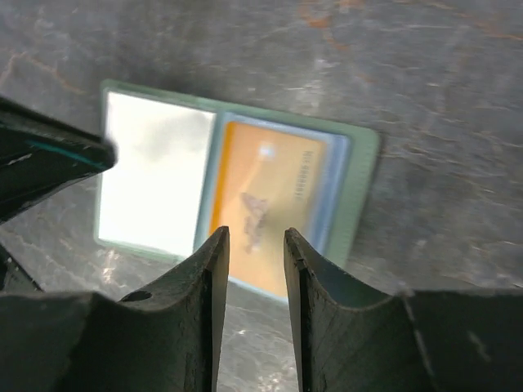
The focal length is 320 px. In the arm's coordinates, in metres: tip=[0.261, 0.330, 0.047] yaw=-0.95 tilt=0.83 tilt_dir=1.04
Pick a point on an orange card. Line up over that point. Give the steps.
Orange card: pixel (274, 175)
Going straight down, the gripper lands at: (271, 225)
Error right in the image ~ 0.002 m
Error up in the image ~ 0.027 m
Image right, in the arm's axes = (cos(yaw), sin(yaw)) = (cos(-0.95), sin(-0.95)) = (0.582, -0.813)
Image up, in the arm's axes = (-sin(yaw), cos(yaw)) = (0.813, 0.582)
Move = error right * image right + error up * image up = 0.002 * (0.582, -0.813) + 0.027 * (0.813, 0.582) = (0.023, 0.014) m
Goal = tip + move = (0.261, 0.330) + (0.023, 0.014) = (0.284, 0.344) m
Length of the move = sqrt(0.023**2 + 0.014**2) = 0.027 m
Lined up to begin with (within 0.02 m)? 0.027 >= 0.02, so no
